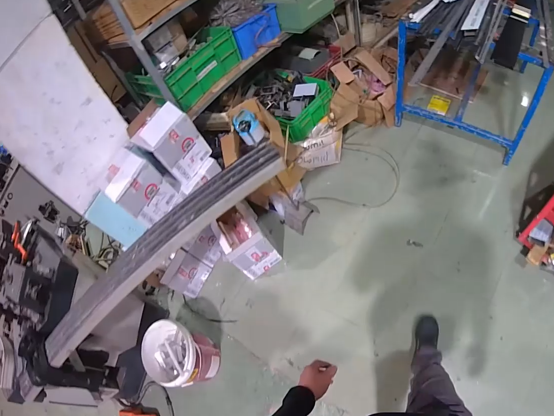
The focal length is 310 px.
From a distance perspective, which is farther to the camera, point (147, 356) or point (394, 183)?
point (394, 183)

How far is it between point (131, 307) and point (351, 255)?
3.901 ft

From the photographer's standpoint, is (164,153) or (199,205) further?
(164,153)

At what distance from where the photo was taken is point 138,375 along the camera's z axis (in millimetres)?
1535

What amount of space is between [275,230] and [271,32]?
1150 mm

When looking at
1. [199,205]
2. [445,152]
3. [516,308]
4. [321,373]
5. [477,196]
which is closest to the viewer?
[321,373]

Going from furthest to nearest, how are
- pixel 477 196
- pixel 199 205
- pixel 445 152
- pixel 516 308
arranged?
1. pixel 445 152
2. pixel 477 196
3. pixel 516 308
4. pixel 199 205

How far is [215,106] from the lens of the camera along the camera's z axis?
1796 mm

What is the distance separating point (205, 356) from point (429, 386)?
3.480ft

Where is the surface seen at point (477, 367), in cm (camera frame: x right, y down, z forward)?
(90.7, 75.6, 108.1)

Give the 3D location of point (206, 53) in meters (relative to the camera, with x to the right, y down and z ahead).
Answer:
(-0.385, -0.731, 1.339)

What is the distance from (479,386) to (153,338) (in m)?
1.604

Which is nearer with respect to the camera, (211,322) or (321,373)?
(321,373)

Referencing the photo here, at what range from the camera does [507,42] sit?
98.3 cm

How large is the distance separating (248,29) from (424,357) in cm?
173.4

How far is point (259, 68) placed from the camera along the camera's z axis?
7.193 feet

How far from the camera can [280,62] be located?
2146 mm

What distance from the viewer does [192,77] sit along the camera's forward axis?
1336 mm

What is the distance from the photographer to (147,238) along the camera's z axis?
876 mm

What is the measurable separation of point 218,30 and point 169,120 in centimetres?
54.7

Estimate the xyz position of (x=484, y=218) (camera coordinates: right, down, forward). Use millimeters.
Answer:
(1119, 38, 1413)

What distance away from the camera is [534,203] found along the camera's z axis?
4.272ft

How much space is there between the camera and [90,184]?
125.0cm
